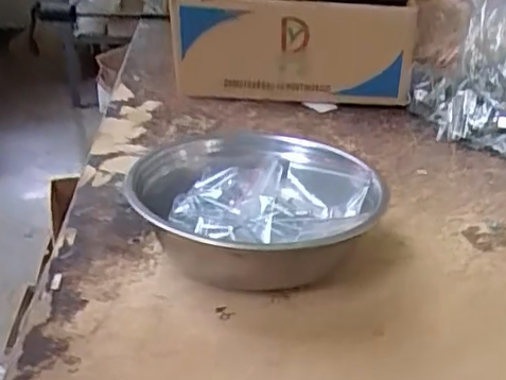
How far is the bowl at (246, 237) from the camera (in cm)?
52.2
